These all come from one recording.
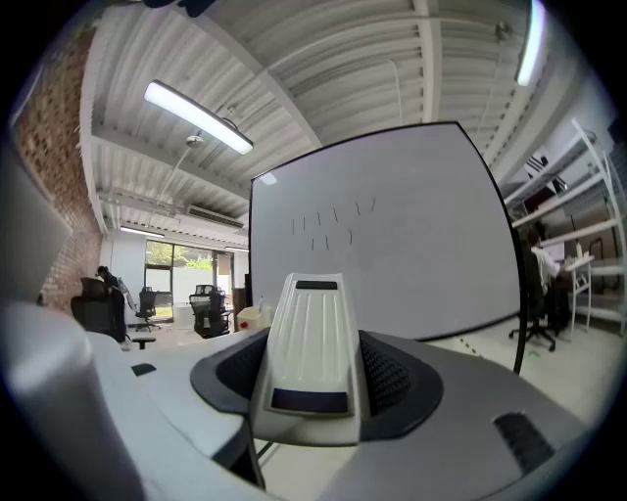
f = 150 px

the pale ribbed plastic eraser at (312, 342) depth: 73 millimeters
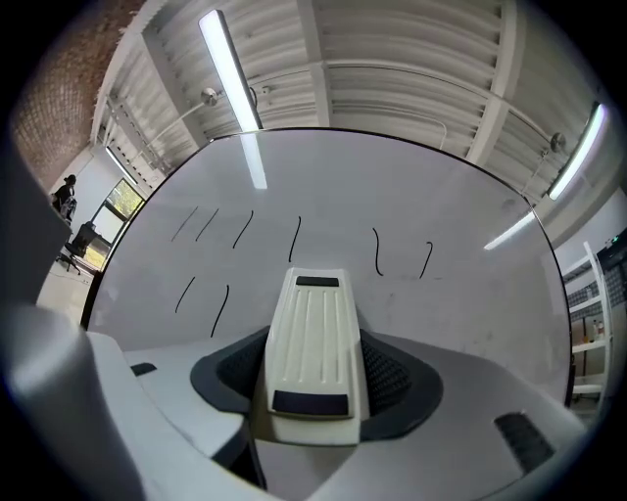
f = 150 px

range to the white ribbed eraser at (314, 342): 75 millimeters
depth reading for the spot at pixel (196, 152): 377 millimeters
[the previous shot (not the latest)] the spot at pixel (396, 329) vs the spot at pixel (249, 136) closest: The spot at pixel (396, 329)
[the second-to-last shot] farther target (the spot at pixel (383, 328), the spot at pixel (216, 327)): The spot at pixel (216, 327)
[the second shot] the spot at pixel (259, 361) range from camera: 68 millimeters
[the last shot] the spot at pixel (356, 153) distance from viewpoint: 266 millimeters
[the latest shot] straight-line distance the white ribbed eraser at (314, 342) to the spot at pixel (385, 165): 299 millimeters
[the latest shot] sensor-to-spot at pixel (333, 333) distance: 80 millimeters
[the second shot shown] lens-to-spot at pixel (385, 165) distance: 240 millimeters
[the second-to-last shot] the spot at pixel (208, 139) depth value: 1421 millimeters
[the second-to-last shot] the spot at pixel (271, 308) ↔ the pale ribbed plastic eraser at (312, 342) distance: 616 millimeters
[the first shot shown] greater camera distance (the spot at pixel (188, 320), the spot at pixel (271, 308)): The spot at pixel (188, 320)
